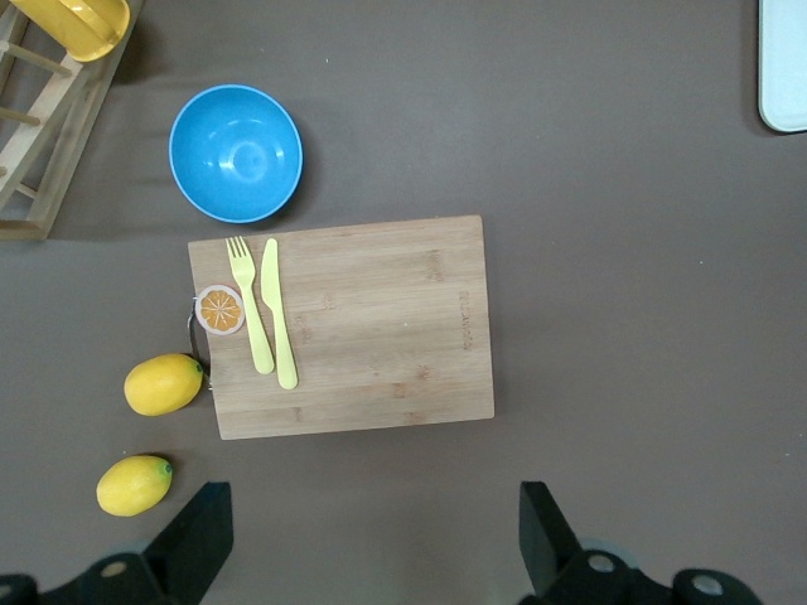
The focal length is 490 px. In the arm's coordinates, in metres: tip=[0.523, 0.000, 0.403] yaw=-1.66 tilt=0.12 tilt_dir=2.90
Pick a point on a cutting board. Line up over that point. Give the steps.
Cutting board: pixel (385, 299)
Where the gripper would land: (404, 291)
Gap right in the picture: about -0.021 m
Gap up in the picture: about -0.008 m
Picture right, in the arm's axes = (cos(yaw), sin(yaw)) = (cos(-1.66), sin(-1.66)) = (-0.089, -0.996)
Picture up, in the arm's axes = (-sin(yaw), cos(yaw)) = (0.996, -0.089)
Move = gap right * picture right + gap up * picture up = -0.021 * (-0.089, -0.996) + (-0.008) * (0.996, -0.089) = (-0.006, 0.022) m
New position = tip + move = (0.523, 0.000) + (-0.006, 0.022) = (0.517, 0.022) m
Distance to move = sqrt((-0.006)^2 + 0.022^2) = 0.023 m
Lined up before moving (within 0.02 m)? 0.023 >= 0.02, so no
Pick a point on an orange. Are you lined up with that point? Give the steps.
Orange: pixel (220, 305)
Where the gripper would land: (404, 291)
Gap right in the picture: about -0.210 m
Gap up in the picture: about -0.012 m
Picture right, in the arm's axes = (cos(yaw), sin(yaw)) = (cos(-1.66), sin(-1.66)) = (-0.089, -0.996)
Picture up, in the arm's axes = (-sin(yaw), cos(yaw)) = (0.996, -0.089)
Move = gap right * picture right + gap up * picture up = -0.210 * (-0.089, -0.996) + (-0.012) * (0.996, -0.089) = (0.007, 0.210) m
New position = tip + move = (0.523, 0.000) + (0.007, 0.210) = (0.530, 0.210) m
Distance to move = sqrt(0.007^2 + 0.210^2) = 0.210 m
Lined up (within 0.02 m)? 0.210 >= 0.02, so no
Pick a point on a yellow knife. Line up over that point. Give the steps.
Yellow knife: pixel (270, 270)
Where the gripper would land: (404, 291)
Gap right in the picture: about -0.150 m
Gap up in the picture: about 0.028 m
Picture right, in the arm's axes = (cos(yaw), sin(yaw)) = (cos(-1.66), sin(-1.66)) = (-0.089, -0.996)
Picture up, in the arm's axes = (-sin(yaw), cos(yaw)) = (0.996, -0.089)
Move = gap right * picture right + gap up * picture up = -0.150 * (-0.089, -0.996) + 0.028 * (0.996, -0.089) = (0.041, 0.147) m
New position = tip + move = (0.523, 0.000) + (0.041, 0.147) = (0.564, 0.147) m
Distance to move = sqrt(0.041^2 + 0.147^2) = 0.153 m
Lined up before moving (within 0.02 m)? 0.153 >= 0.02, so no
